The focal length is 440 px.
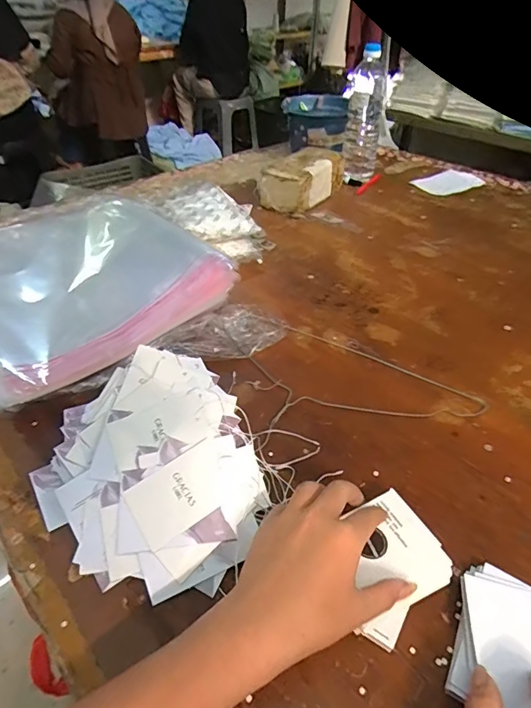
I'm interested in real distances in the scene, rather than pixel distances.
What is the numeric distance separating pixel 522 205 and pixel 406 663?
36.23 inches

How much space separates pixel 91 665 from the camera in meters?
0.320

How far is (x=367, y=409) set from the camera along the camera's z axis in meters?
0.519

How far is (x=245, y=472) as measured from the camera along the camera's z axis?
406 mm

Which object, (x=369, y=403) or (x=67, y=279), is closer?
(x=369, y=403)

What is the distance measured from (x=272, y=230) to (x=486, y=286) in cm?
39.3

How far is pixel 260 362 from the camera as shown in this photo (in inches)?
22.65

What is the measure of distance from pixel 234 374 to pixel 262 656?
1.100 ft

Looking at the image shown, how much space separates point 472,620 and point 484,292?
507mm

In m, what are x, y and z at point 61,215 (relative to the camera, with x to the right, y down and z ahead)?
(-0.365, -0.249, 0.796)

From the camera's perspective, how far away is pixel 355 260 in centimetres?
78.1

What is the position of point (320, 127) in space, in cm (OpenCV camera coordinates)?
(13.1, -53.7, 105.2)

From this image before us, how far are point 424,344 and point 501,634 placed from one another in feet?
1.190

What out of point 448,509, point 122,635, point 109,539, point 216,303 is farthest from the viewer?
point 216,303

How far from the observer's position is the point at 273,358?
1.893 feet

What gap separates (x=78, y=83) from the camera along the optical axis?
212.0 cm

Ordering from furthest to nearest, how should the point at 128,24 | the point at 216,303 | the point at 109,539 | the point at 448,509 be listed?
the point at 128,24
the point at 216,303
the point at 448,509
the point at 109,539

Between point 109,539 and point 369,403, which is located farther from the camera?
point 369,403

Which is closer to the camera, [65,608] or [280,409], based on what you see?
[65,608]

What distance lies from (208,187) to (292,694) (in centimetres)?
75.1

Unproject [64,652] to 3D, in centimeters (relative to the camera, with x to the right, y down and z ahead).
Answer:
(-14.8, 21.9, 32.5)

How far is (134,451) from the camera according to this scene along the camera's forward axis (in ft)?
1.372

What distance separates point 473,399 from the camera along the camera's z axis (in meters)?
0.528
